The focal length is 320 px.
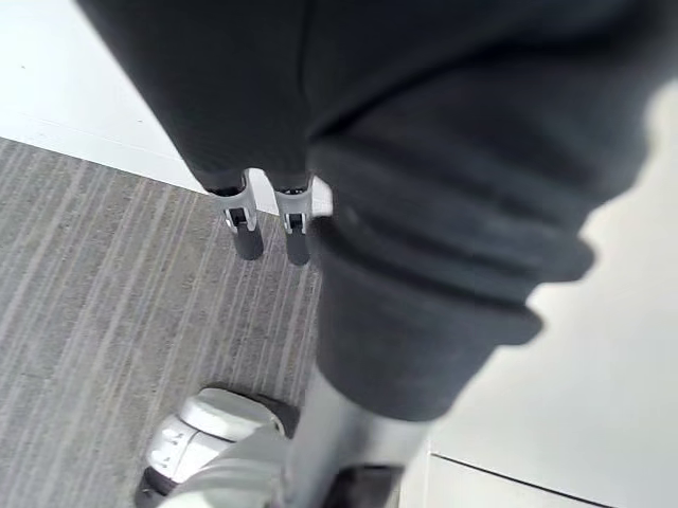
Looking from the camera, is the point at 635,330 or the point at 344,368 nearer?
the point at 344,368

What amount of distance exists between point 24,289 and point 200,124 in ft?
2.121

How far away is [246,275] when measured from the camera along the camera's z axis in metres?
0.607

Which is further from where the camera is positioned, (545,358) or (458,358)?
(545,358)

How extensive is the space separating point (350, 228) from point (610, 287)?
0.354 metres

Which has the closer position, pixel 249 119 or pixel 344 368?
pixel 249 119

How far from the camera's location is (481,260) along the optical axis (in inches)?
2.69

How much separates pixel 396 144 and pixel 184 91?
44mm

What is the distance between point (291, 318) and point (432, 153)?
1.883 ft

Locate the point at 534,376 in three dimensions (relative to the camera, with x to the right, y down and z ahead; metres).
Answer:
(0.215, 0.132, 0.377)

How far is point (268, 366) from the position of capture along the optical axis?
57.2cm

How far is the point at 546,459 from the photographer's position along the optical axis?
336mm

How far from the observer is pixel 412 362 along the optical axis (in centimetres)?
8.7

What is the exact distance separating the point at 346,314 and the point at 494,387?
43.2 centimetres

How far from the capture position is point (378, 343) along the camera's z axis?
0.087m

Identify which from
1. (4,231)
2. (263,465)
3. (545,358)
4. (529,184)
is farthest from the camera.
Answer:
(4,231)

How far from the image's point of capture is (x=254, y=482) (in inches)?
6.50

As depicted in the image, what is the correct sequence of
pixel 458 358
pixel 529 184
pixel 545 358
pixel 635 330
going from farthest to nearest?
pixel 545 358, pixel 635 330, pixel 458 358, pixel 529 184

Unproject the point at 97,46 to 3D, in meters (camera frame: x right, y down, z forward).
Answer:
(-0.308, -0.265, 0.387)

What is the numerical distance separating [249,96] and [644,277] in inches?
14.23

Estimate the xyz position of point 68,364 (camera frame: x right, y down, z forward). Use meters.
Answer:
(-0.435, 0.156, 0.493)

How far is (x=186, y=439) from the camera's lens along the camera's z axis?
48.7 centimetres

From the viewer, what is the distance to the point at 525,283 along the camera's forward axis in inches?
2.91
